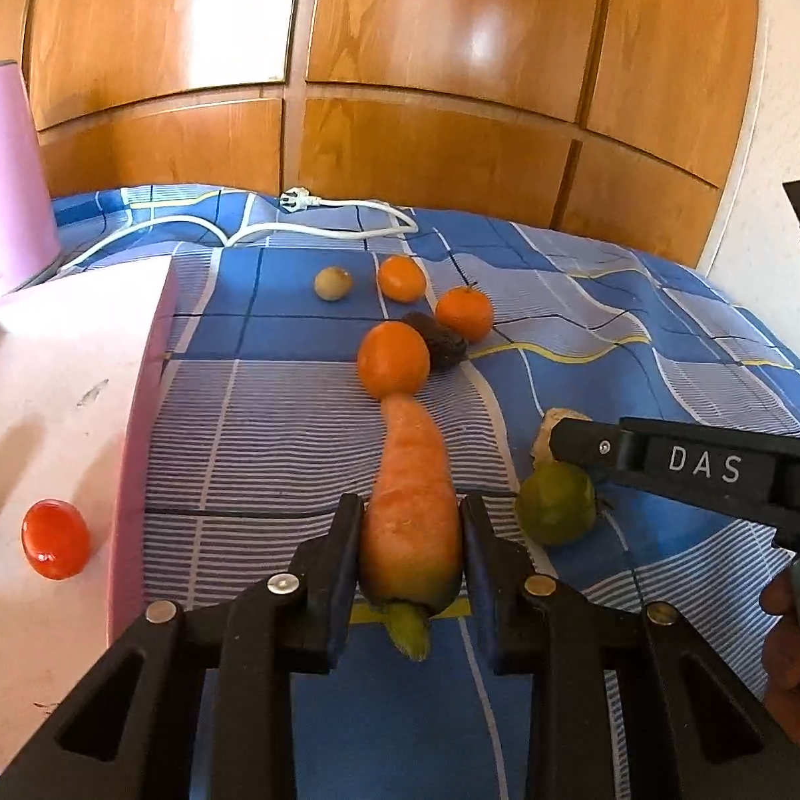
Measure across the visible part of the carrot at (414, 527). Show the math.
True size ≈ 2.6 cm
Edges: (363, 525), (460, 530)
Apparent size = √((460 − 363)² + (530 − 525)²) = 97 px
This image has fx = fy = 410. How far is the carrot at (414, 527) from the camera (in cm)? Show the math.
Depth = focal length × true size / apparent size = 410 × 2.6 / 97 = 11.0 cm
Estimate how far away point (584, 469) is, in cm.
14.7
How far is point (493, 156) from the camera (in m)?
0.466
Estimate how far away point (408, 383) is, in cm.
20.0
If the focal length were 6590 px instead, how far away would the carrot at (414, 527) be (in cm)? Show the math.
Depth = focal length × true size / apparent size = 6590 × 2.6 / 97 = 176.6 cm
